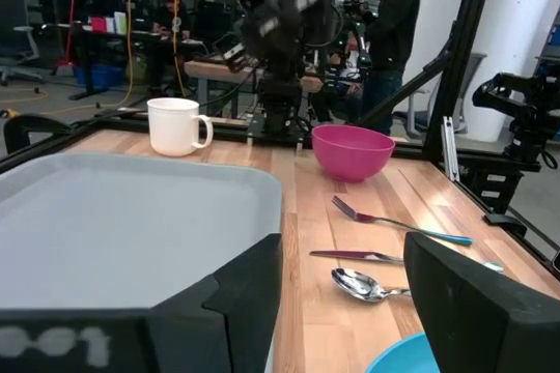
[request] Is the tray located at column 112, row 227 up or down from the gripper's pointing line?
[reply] It's down in the gripper's frame.
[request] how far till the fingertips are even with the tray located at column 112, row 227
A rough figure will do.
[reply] About 25 cm along the axis.
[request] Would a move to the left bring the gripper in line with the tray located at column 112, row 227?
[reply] yes
